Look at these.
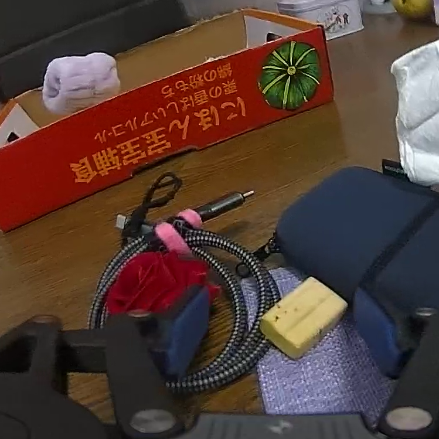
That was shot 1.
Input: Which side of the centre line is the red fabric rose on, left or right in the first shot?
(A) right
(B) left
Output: B
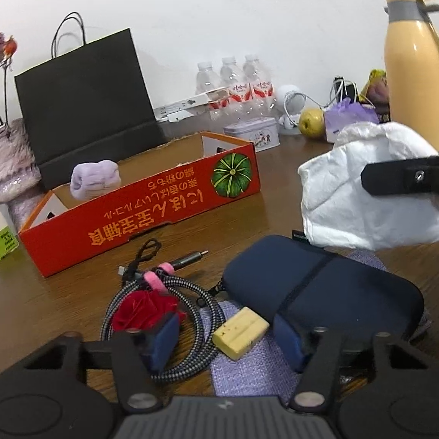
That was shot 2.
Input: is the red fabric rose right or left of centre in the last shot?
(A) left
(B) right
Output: A
